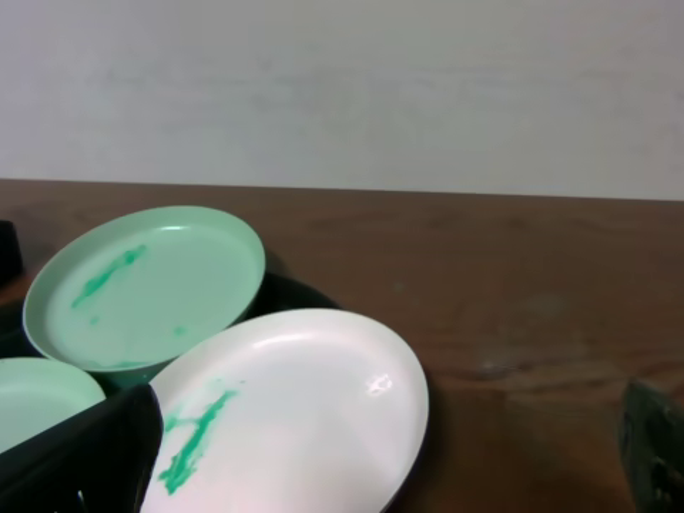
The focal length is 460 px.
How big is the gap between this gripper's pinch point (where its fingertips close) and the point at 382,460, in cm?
17.0

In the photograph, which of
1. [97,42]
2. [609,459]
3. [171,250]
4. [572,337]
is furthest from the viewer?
[97,42]

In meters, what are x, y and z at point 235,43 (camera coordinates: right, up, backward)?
(-0.124, 0.252, -0.555)

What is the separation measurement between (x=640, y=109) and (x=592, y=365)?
0.339 meters

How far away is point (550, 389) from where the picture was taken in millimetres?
310

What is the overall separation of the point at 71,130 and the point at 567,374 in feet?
2.244

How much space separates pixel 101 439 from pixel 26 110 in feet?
2.409

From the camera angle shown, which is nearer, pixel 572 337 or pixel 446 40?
pixel 572 337

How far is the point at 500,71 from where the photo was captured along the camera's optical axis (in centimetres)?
50.9

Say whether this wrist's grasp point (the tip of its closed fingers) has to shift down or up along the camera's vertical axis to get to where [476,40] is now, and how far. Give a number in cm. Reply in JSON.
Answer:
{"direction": "up", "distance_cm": 27.4}

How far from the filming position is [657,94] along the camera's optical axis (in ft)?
1.585

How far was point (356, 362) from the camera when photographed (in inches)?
11.98

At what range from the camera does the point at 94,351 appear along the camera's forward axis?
1.210ft

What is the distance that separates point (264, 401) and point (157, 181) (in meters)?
0.477

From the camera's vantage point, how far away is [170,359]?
0.324 metres

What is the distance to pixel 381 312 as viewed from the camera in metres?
0.399

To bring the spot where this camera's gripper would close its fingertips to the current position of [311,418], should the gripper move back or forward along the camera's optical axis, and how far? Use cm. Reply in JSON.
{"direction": "forward", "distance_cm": 18.7}

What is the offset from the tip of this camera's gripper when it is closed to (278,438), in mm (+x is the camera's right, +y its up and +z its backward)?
(-45, -72, -181)

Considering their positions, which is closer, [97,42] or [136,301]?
[136,301]

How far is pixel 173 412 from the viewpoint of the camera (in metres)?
0.298

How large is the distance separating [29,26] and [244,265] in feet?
1.483

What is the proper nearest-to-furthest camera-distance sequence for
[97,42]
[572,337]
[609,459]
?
[609,459] < [572,337] < [97,42]

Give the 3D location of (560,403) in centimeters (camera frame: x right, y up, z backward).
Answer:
(14.7, -9.9, -29.8)

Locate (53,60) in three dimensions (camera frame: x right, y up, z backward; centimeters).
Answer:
(-36.5, 24.9, -61.4)

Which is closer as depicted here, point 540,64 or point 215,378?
point 215,378

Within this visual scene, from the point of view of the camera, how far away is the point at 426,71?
526 millimetres

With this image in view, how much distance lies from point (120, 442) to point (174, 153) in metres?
0.619
